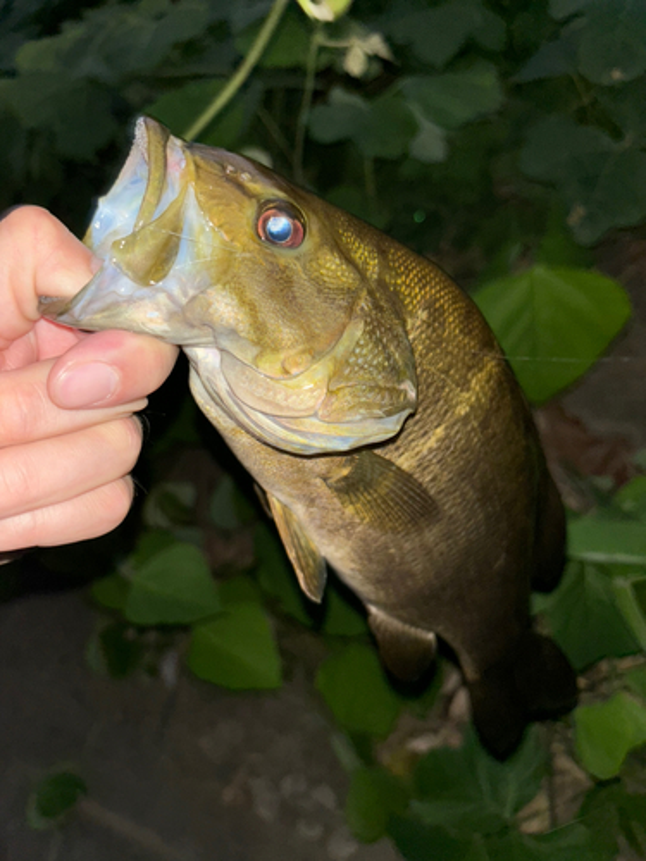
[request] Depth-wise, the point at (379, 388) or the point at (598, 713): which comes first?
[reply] the point at (379, 388)
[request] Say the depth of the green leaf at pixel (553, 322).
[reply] about 49.1 cm
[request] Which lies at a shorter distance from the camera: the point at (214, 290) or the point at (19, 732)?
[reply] the point at (214, 290)
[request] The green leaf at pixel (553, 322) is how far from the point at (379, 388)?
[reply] about 20.3 cm
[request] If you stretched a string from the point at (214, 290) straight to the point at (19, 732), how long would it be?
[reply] about 42.5 cm
